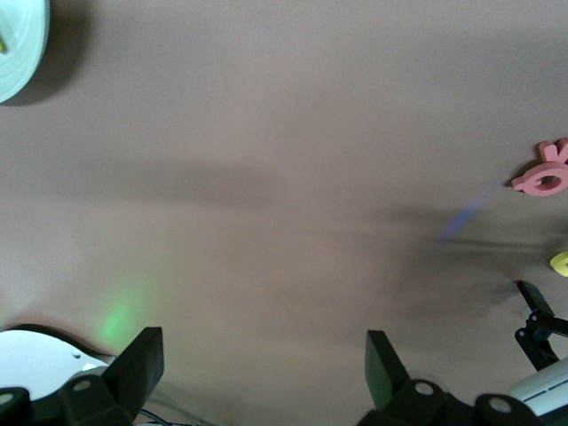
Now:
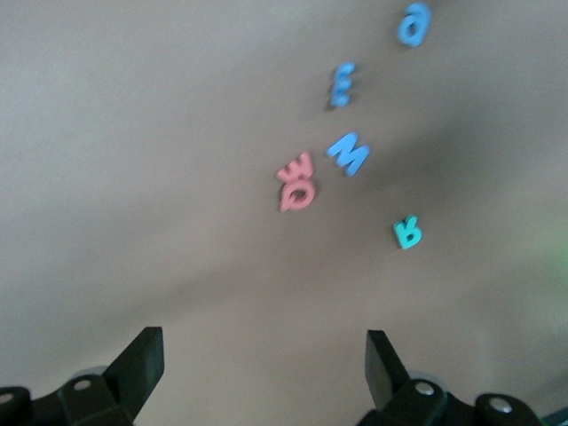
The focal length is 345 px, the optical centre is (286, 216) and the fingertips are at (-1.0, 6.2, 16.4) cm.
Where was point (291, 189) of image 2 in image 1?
[548, 173]
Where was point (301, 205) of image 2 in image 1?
[543, 192]
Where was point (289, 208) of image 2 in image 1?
[524, 190]
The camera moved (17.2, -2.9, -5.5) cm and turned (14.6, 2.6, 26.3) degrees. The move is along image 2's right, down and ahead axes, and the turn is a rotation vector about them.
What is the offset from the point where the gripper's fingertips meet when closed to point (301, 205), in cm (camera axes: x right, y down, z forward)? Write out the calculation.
Match in image 1: (543, 192)
Lens distortion: small
With the camera's turn undone = (543, 192) rotated by (-14.6, -2.6, -26.3) degrees = (498, 174)
Parallax in x = 498 - 301 = 197 px
Pixels from centre = 498 - 286 = 212 px
Depth = (focal length * move right - pixels from centre * move ahead) / parallax = (345 * 17.2 - 212 * (-5.5)) / 197 = (5934 - (-1166)) / 197 = 7100 / 197 = 36.0 cm
Right of the camera = (x - centre x) * depth / focal length = (301 - 286) * 36.0 / 345 = 1.6 cm
Down from the camera = (y - centre y) * depth / focal length = (205 - 216) * 36.0 / 345 = -1.1 cm
From the fingertips = (right, down, depth) - fingertips = (1.6, -1.1, 36.0) - (-1.0, 6.2, 16.4) = (2.6, -7.3, 19.6) cm
Would closing now pinch that exact spot? no
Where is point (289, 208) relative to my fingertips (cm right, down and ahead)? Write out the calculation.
Match in image 1: (524, 190)
Lens distortion: small
With the camera's turn undone = (524, 190) rotated by (-14.6, -2.6, -26.3) degrees = (482, 180)
Parallax in x = 482 - 289 = 193 px
Pixels from centre = 482 - 286 = 196 px
Depth = (focal length * move right - pixels from centre * move ahead) / parallax = (345 * 17.2 - 196 * (-5.5)) / 193 = (5934 - (-1078)) / 193 = 7012 / 193 = 36.3 cm
Right of the camera = (x - centre x) * depth / focal length = (289 - 286) * 36.3 / 345 = 0.3 cm
Down from the camera = (y - centre y) * depth / focal length = (208 - 216) * 36.3 / 345 = -0.8 cm
From the fingertips = (right, down, depth) - fingertips = (0.3, -0.8, 36.3) - (-1.0, 6.2, 16.4) = (1.3, -7.0, 19.9) cm
Would closing now pinch that exact spot? no
